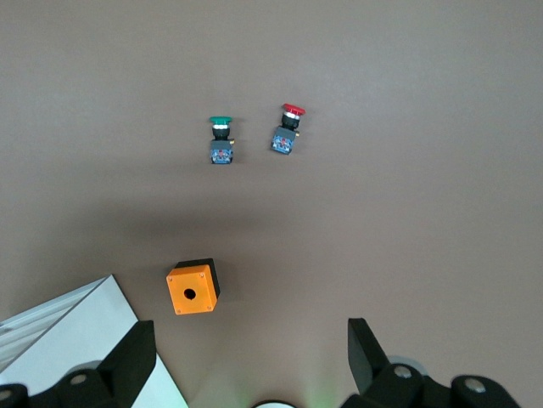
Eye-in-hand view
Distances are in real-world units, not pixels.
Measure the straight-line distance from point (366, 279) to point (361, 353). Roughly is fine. 53 centimeters
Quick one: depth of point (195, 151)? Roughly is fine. 58 centimeters
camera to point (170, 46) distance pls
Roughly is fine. 54 centimeters
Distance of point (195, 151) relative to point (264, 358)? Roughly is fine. 44 centimeters
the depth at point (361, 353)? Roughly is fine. 13 centimeters
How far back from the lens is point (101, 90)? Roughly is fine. 57 centimeters
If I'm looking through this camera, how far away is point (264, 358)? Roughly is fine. 69 centimeters
